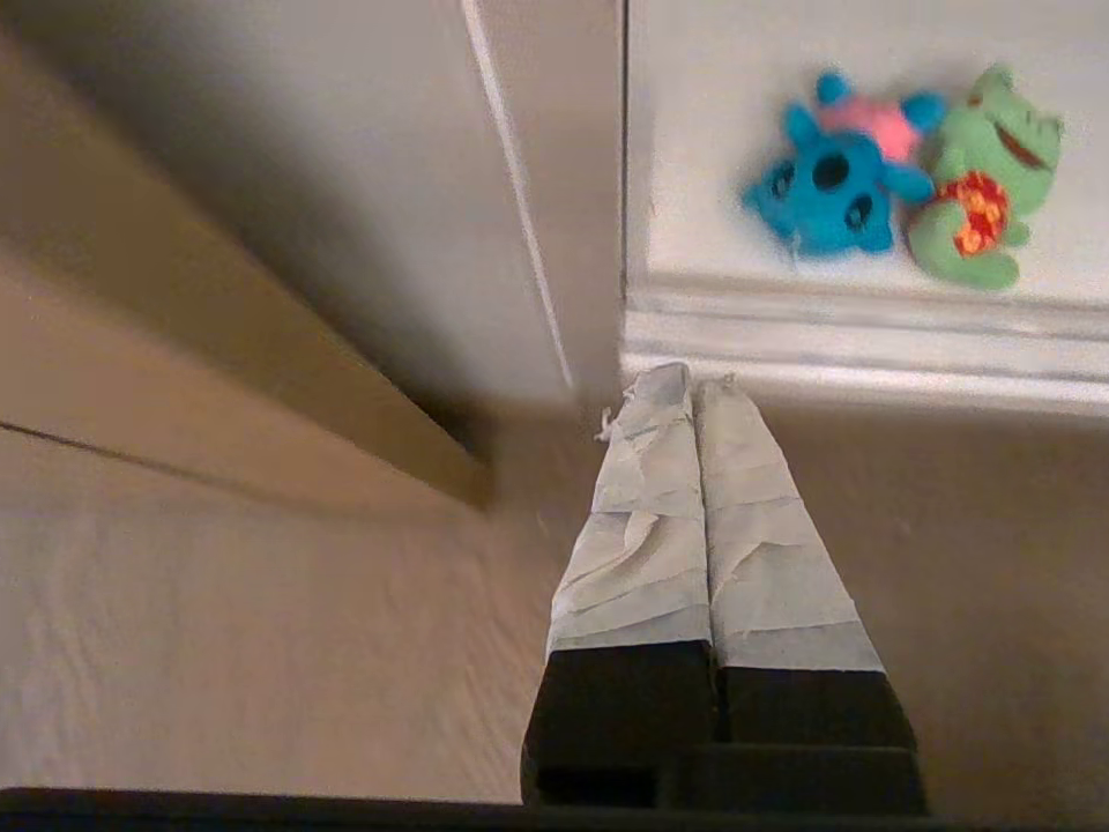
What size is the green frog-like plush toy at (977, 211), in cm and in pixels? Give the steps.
Real span ≈ 17.6 cm
Edge pixels: (956, 281), (1015, 93)
Span in the image = √((1015 - 956)² + (281 - 93)²) = 197 px
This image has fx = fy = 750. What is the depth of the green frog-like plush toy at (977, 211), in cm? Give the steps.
Distance = focal length · real span / span in the image = 750 · 17.6 / 197 = 67.0 cm
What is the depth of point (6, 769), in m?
0.714
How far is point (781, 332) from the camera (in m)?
0.751
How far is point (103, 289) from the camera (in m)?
0.205
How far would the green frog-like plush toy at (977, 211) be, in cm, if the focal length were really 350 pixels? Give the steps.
Distance = focal length · real span / span in the image = 350 · 17.6 / 197 = 31.3 cm
